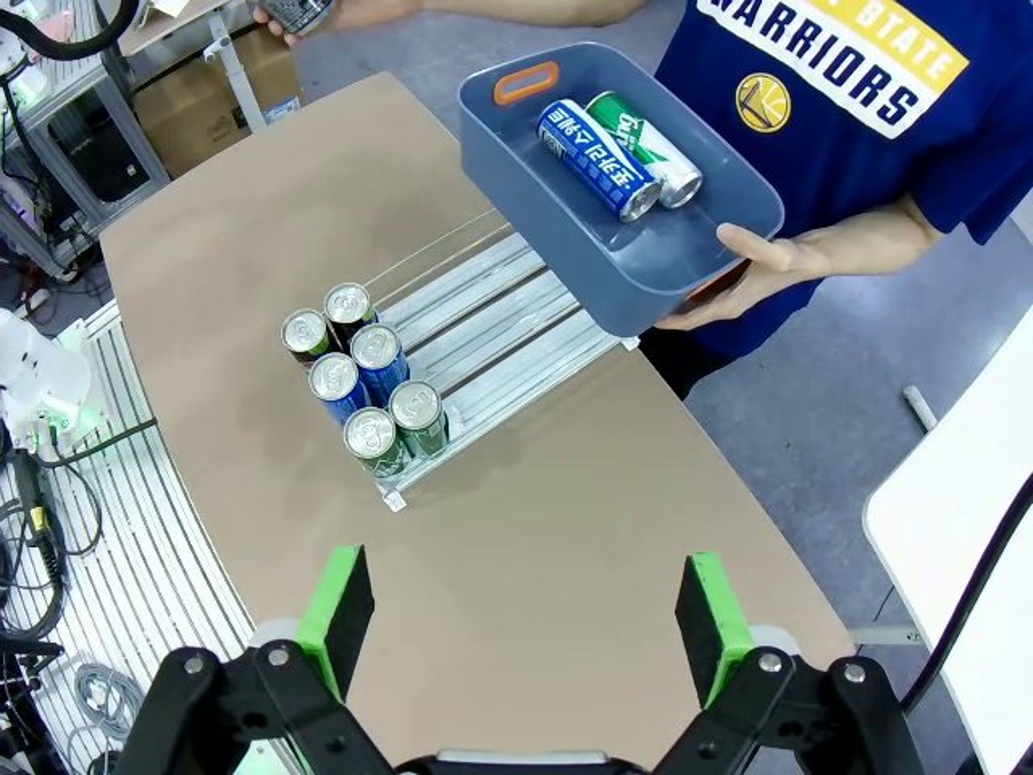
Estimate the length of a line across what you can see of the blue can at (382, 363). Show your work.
True size ≈ 4.8 cm
Edges: (360, 372), (404, 355)
Size in the image = √((404 − 360)² + (372 − 355)²) = 47 px
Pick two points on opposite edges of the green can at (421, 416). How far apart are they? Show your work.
True size ≈ 4.6 cm
Edges: (399, 428), (441, 407)
Size in the image = √((441 − 399)² + (428 − 407)²) = 47 px
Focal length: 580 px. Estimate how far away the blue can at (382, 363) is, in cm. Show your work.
Distance from the camera = focal length × true size ÷ size in the image = 580 × 4.8 ÷ 47 = 59.2 cm
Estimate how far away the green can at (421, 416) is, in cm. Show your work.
Distance from the camera = focal length × true size ÷ size in the image = 580 × 4.6 ÷ 47 = 56.8 cm
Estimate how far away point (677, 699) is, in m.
0.607
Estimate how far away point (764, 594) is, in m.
0.651
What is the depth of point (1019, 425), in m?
0.753
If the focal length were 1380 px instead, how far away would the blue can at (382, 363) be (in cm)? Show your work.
Distance from the camera = focal length × true size ÷ size in the image = 1380 × 4.8 ÷ 47 = 140.9 cm
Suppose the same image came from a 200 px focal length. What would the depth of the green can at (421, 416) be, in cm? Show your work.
Distance from the camera = focal length × true size ÷ size in the image = 200 × 4.6 ÷ 47 = 19.6 cm
